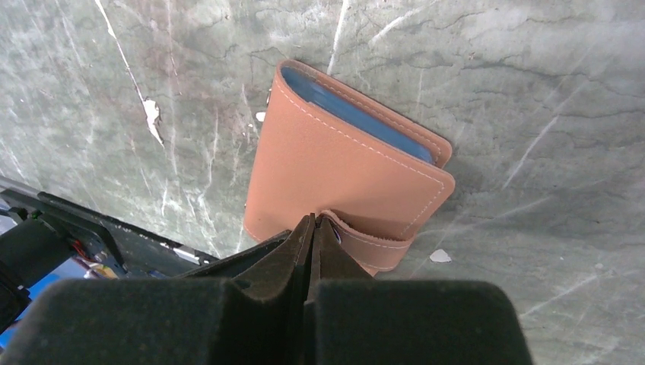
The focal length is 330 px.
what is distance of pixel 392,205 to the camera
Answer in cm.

The camera is 12.9 centimeters from pixel 392,205.

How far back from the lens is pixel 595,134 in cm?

Roughly 9.9 centimeters from the viewpoint.

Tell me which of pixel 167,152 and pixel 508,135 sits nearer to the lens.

Pixel 508,135 is the nearer one.

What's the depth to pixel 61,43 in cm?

I'd estimate 19.0 centimeters.

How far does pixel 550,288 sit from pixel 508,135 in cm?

7.5 centimeters or so.

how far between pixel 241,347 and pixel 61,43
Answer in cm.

Around 23.1 centimeters, point to point.

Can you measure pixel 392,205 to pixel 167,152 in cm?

About 15.1 centimeters, straight-line.

